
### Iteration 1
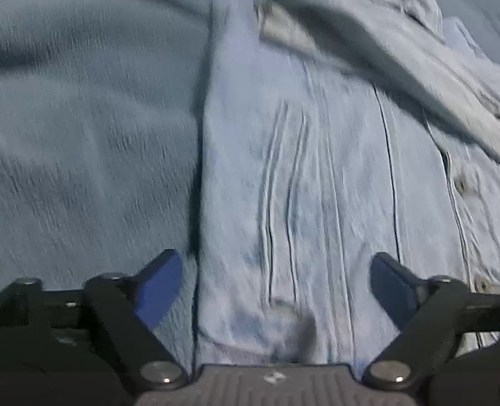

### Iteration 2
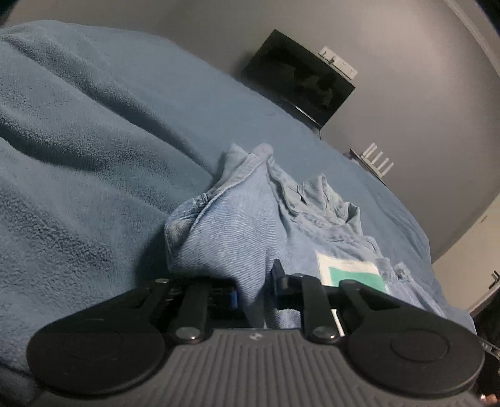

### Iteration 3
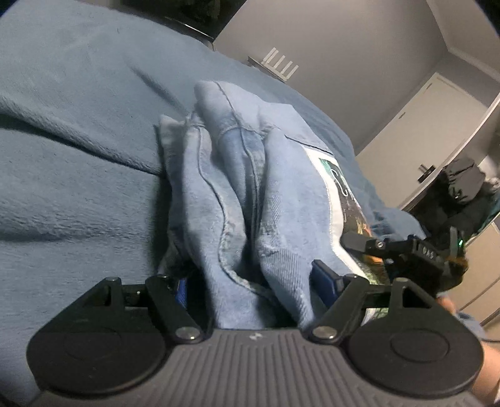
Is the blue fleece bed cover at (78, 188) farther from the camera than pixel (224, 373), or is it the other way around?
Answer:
the blue fleece bed cover at (78, 188)
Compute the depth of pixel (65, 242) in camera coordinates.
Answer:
about 0.113 m
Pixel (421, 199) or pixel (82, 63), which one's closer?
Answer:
pixel (82, 63)
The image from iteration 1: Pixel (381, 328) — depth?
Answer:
about 0.198 m
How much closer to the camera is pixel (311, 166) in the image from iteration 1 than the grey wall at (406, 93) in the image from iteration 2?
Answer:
1.302 m
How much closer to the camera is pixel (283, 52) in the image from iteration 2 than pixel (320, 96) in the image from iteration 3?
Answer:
0.461 m
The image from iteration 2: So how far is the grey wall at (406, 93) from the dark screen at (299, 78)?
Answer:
about 0.974 m
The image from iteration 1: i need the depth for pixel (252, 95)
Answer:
about 0.244 m
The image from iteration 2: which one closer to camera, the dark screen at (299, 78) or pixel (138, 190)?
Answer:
pixel (138, 190)
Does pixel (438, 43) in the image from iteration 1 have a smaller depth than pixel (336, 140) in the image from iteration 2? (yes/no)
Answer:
yes
